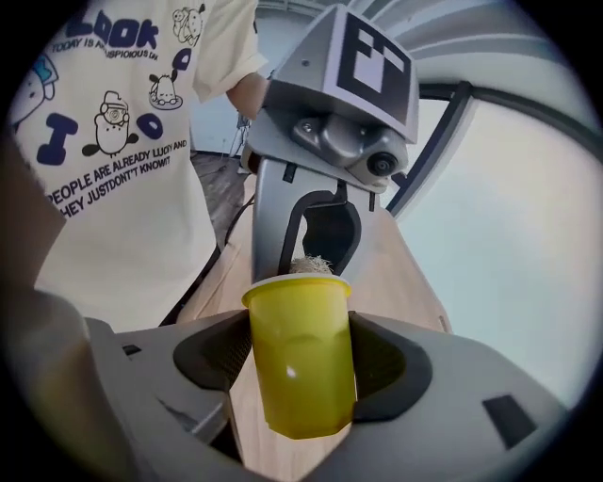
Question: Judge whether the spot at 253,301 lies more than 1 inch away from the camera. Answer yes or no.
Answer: Yes.

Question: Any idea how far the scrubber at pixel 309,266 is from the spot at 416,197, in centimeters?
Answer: The straight-line distance between the scrubber at pixel 309,266 and the spot at 416,197 is 117.2 centimeters.

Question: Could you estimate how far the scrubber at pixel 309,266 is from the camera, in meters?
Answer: The scrubber at pixel 309,266 is at a depth of 0.100 meters.

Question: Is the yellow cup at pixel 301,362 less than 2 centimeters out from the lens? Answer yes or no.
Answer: No.

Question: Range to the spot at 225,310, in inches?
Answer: In this image, the depth of the spot at 225,310 is roughly 8.9 inches.

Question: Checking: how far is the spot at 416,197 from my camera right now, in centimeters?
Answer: Seen from the camera, the spot at 416,197 lies at a depth of 84.6 centimeters.

